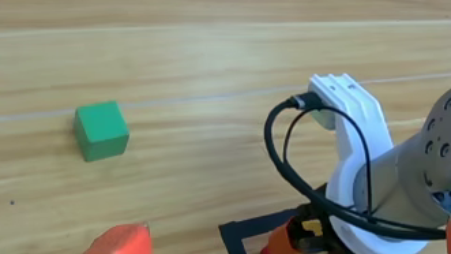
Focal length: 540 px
- If the hand sits mid-frame, which side of it, right or left, has less room to spare because of the teal-green cube near (100, 126)?
= left
- To move the teal-green cube near (100, 126) toward the middle of the image, do I slide it left or right?
= right
